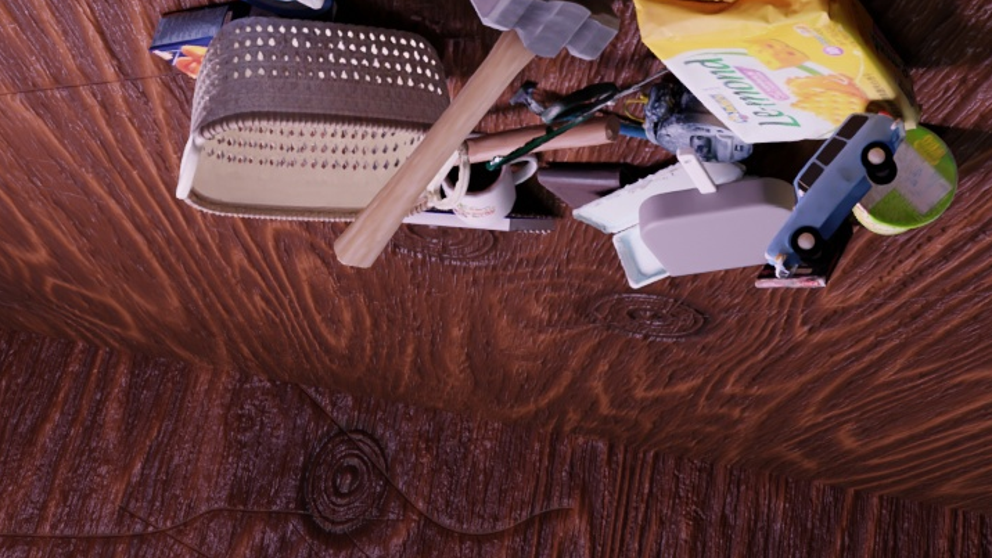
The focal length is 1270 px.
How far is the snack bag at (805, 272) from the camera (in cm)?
136.3
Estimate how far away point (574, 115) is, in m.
1.077
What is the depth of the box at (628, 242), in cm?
135.2
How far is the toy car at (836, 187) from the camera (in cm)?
98.8
